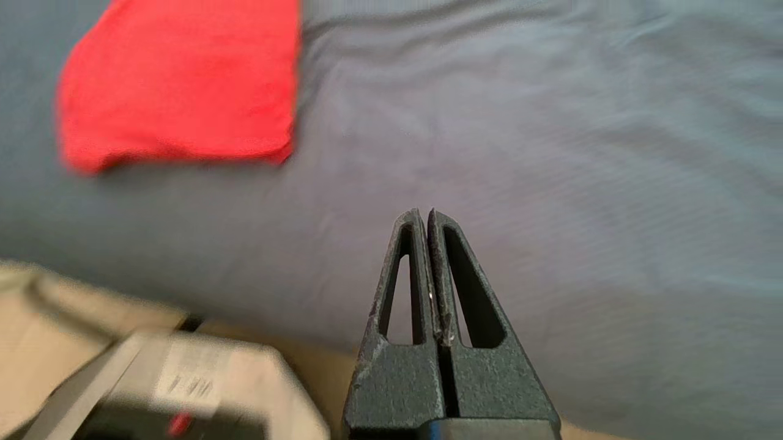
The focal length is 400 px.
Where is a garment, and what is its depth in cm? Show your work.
Position in the image: (184, 79)
Endpoints: (57, 87), (296, 87)
Apparent size = 296 - 57 = 239 px
True size ≈ 23.0 cm
Depth = focal length * true size / apparent size = 400 * 23.0 / 239 = 38.5 cm
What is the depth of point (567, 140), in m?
0.379
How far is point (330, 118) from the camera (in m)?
0.392
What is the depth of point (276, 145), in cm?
36.3
